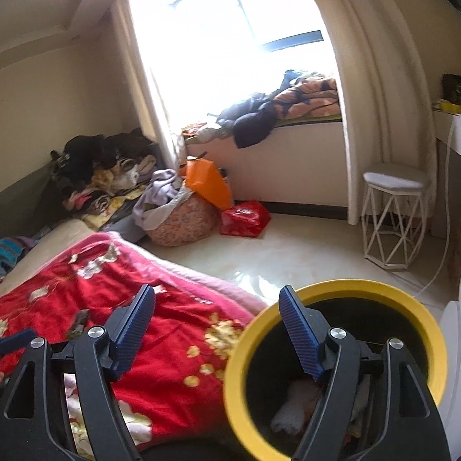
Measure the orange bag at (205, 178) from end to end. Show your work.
Actual size ≈ 41.0 cm
Endpoints: (187, 165), (231, 196)
Size in the image = √((231 - 187)² + (196 - 165)²) = 54 px
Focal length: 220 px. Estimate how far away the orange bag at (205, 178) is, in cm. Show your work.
Depth = focal length × actual size / size in the image = 220 × 41.0 / 54 = 167.0 cm
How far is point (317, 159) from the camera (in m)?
1.215
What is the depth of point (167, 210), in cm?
149.8
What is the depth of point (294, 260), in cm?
116.0
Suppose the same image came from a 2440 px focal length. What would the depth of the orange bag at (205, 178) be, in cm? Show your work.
Depth = focal length × actual size / size in the image = 2440 × 41.0 / 54 = 1852.6 cm
